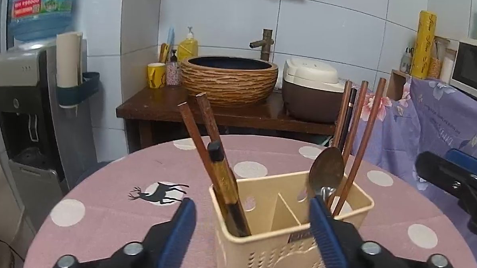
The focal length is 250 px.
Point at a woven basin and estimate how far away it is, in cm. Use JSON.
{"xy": [230, 78], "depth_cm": 79.2}
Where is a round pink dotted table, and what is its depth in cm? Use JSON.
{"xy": [112, 213], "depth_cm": 34.9}
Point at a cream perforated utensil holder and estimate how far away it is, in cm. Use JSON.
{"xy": [276, 261], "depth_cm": 19.2}
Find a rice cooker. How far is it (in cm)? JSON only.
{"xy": [312, 90], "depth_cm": 75.3}
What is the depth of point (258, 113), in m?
0.85
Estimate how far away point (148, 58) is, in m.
1.04
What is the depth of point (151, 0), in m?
0.92
